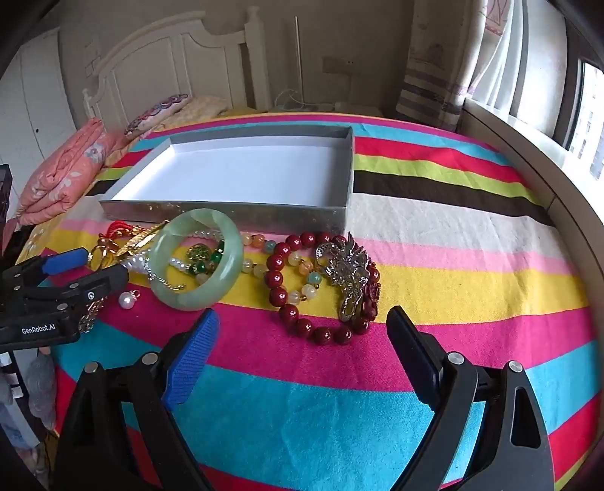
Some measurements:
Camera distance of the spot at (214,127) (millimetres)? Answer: 392
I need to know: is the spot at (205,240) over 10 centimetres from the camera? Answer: yes
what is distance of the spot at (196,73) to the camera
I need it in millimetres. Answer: 853
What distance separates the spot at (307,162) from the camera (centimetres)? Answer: 25.5
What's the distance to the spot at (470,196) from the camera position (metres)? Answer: 0.215
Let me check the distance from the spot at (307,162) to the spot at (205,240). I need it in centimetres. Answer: 14.5
